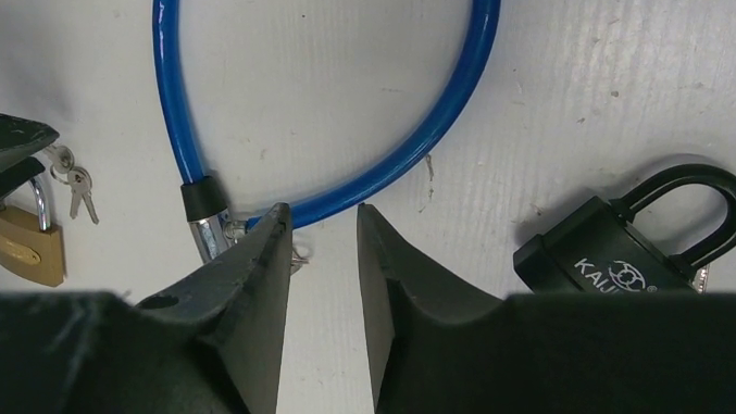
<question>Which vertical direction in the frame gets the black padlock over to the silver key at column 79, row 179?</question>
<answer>up</answer>
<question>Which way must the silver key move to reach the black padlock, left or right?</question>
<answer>right</answer>
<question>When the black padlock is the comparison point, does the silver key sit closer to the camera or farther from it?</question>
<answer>farther</answer>
